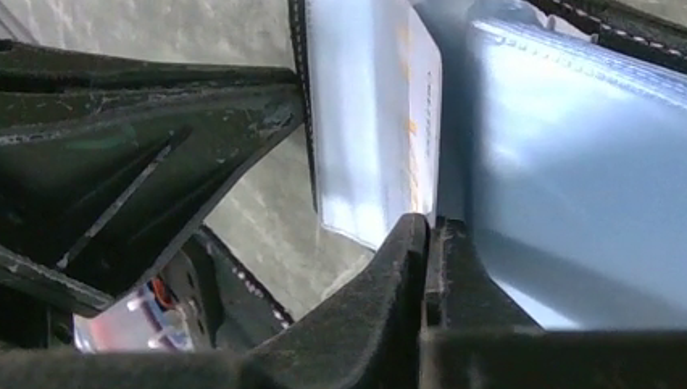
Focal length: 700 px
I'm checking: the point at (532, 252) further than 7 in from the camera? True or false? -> false
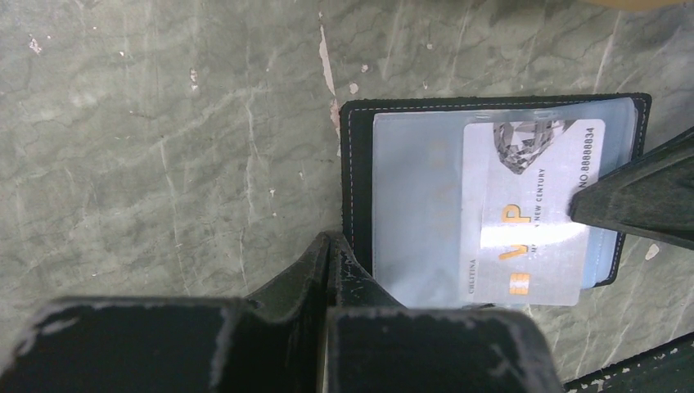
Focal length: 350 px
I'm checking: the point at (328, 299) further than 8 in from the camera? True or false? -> false
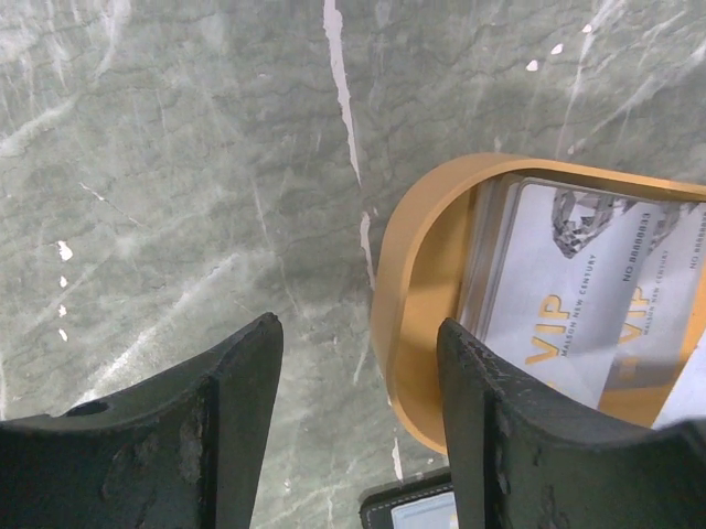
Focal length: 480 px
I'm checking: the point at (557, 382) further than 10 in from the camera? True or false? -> false
